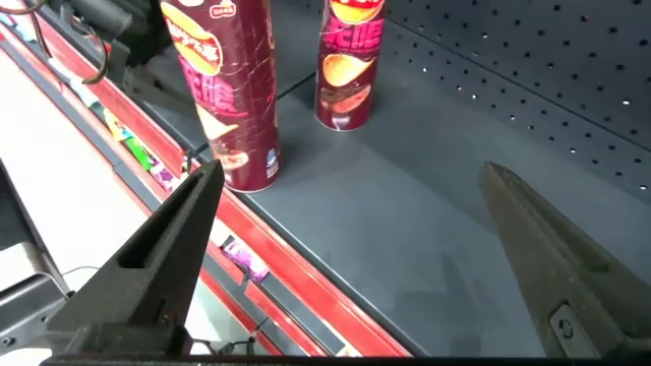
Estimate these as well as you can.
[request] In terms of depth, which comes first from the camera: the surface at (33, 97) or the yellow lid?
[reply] I can't tell, because I don't see any yellow lid.
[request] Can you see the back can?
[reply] yes
